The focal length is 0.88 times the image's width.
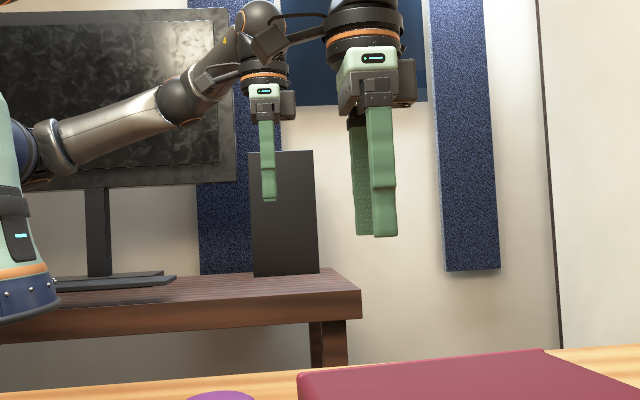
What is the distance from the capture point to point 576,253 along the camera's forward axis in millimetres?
1072

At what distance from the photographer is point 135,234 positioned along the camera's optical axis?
1.762m

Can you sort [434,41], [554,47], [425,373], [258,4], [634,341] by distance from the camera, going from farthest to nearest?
[434,41] → [554,47] → [634,341] → [258,4] → [425,373]

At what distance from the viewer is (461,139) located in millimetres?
1812

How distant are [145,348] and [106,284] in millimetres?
754

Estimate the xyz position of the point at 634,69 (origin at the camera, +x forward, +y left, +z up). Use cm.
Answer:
(87.7, -48.9, 20.3)

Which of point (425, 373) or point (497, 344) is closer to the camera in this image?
point (425, 373)

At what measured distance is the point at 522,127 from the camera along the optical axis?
1.884 meters

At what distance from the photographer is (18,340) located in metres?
1.081

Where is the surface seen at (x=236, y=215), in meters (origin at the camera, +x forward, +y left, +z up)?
(1.741, 0.258, -0.048)

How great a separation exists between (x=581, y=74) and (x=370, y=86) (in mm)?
755

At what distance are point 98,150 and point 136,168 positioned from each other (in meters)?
0.510

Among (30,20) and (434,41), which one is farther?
(434,41)

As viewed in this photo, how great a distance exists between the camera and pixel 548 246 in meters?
1.873

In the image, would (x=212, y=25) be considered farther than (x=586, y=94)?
Yes

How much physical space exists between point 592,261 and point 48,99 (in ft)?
4.329

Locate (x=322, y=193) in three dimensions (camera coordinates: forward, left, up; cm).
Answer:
(181.7, -0.8, 2.1)

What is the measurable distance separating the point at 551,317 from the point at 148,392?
1.664m

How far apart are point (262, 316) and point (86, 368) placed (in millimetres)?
903

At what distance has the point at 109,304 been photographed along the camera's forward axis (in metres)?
1.119

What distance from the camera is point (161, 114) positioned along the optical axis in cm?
98.1

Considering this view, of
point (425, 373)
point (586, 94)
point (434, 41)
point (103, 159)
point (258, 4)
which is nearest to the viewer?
point (425, 373)

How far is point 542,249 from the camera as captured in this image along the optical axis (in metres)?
1.871
